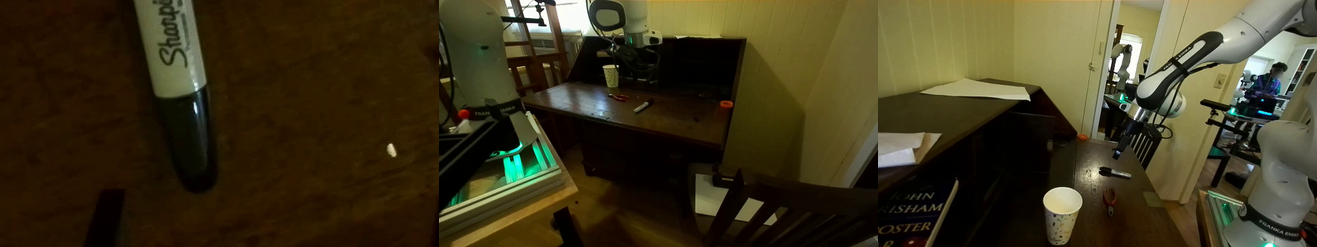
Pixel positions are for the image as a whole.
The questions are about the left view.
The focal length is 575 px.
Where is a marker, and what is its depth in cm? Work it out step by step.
Position in the image: (165, 0)
Opposite edges: (139, 25), (195, 14)
Apparent size = sqrt((195 - 139)^2 + (25 - 14)^2) = 57 px
Actual size: about 2.1 cm
Distance = focal length * actual size / apparent size = 575 * 2.1 / 57 = 21.2 cm
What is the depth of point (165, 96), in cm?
22.1
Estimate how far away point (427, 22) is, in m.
0.237
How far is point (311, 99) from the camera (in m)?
0.250
